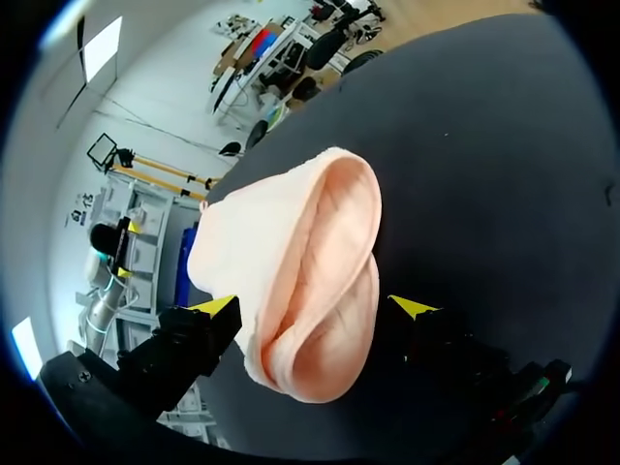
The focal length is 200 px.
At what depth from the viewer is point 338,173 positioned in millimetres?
130

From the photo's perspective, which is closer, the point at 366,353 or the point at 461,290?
the point at 461,290

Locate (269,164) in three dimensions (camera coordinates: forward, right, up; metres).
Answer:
(0.300, -0.070, 0.102)

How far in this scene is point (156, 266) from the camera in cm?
140.0

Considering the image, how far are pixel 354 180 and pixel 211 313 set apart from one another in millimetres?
115

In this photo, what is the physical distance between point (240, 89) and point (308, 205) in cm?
189.5

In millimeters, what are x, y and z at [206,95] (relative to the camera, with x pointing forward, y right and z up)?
(1881, -1355, 1691)

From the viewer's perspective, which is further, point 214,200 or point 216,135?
point 216,135

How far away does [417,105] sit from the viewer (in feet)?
0.40

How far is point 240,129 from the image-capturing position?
218.4 centimetres

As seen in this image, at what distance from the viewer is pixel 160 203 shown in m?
1.47

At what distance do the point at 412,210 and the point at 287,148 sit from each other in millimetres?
206

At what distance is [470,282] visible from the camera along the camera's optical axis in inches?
3.09

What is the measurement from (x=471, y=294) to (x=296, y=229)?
0.343ft

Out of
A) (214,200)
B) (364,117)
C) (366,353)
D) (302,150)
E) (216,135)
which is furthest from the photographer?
(216,135)

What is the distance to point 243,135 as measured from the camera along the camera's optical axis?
2.21 meters

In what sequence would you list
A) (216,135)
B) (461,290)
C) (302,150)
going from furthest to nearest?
(216,135) > (302,150) > (461,290)

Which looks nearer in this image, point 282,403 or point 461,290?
point 461,290

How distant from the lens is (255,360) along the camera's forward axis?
104 mm

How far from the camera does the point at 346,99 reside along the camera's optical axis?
0.19 meters

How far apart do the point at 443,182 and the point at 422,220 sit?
0.03 m

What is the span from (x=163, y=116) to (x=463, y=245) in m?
2.62

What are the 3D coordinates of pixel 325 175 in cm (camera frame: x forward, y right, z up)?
(12.7, 0.7, 3.5)
